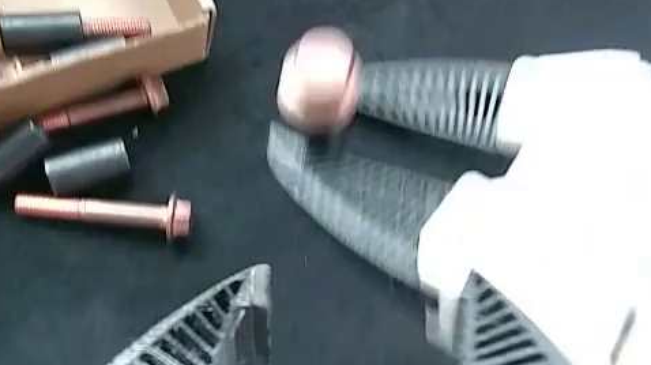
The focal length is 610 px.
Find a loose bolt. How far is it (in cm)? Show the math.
Position in the image: (102, 213)
Endpoints: (16, 215), (189, 218)
Size in the image = √((189 - 16)² + (218 - 215)²) = 173 px
True size ≈ 8.4 cm
Distance from the camera = focal length × true size / size in the image = 610 × 8.4 / 173 = 29.6 cm
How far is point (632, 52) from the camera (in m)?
0.42
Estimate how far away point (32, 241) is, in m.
0.30
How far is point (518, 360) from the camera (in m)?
0.10
